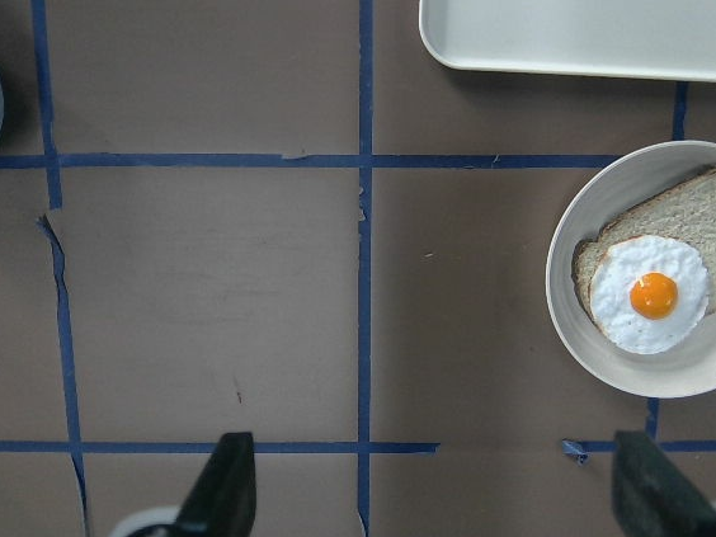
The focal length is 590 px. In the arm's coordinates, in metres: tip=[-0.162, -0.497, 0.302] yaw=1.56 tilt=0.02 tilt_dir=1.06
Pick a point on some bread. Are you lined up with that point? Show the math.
Bread: pixel (700, 213)
Going straight down, the gripper lands at: (394, 261)
Gap right in the picture: about 0.231 m
Gap up in the picture: about 0.033 m
Picture right, in the arm's axes = (cos(yaw), sin(yaw)) = (cos(1.56), sin(1.56)) = (0.011, 1.000)
Picture up, in the arm's axes = (-sin(yaw), cos(yaw)) = (-1.000, 0.011)
Move = gap right * picture right + gap up * picture up = 0.231 * (0.011, 1.000) + 0.033 * (-1.000, 0.011) = (-0.030, 0.231) m
New position = tip + move = (-0.162, -0.497) + (-0.030, 0.231) = (-0.192, -0.266) m
Distance to move = sqrt((-0.030)^2 + 0.231^2) = 0.233 m
Lined up (within 0.02 m)? 0.233 >= 0.02, so no
